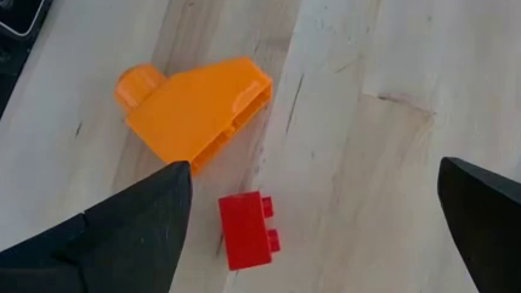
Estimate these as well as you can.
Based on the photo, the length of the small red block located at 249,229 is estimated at 32mm.
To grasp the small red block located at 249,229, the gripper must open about 20mm.
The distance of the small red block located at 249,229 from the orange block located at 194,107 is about 62mm.
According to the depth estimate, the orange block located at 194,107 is 187mm from the camera.
